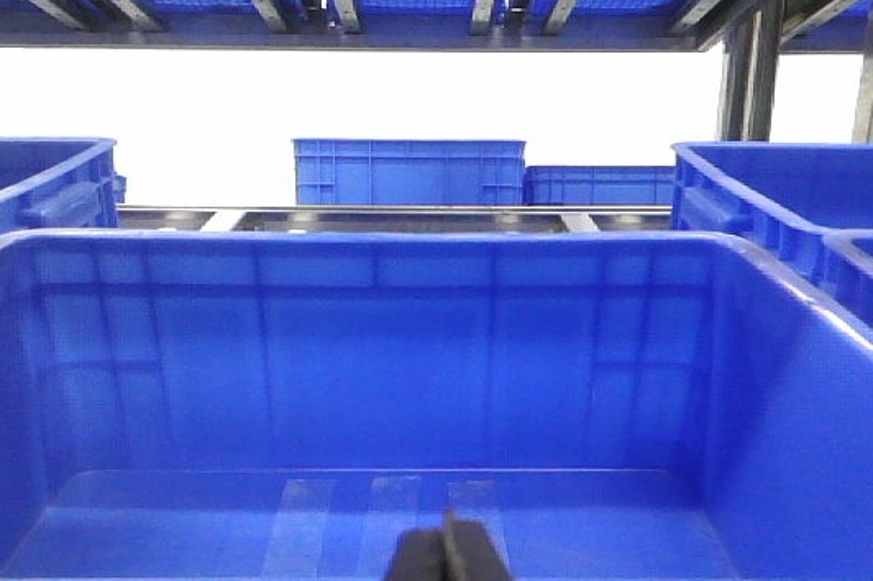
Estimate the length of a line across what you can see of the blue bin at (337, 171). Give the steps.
Real span ≈ 42.7 cm
Edge pixels: (296, 172), (522, 172)
Span in the image = 522 - 296 = 226 px
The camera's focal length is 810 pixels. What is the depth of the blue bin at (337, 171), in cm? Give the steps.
Distance from the camera = focal length × real span / span in the image = 810 × 42.7 / 226 = 153.0 cm
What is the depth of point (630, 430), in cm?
52.4
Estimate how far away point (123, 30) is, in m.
2.061
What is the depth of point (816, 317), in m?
0.364
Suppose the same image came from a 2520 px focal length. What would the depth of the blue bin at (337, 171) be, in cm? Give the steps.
Distance from the camera = focal length × real span / span in the image = 2520 × 42.7 / 226 = 476.1 cm
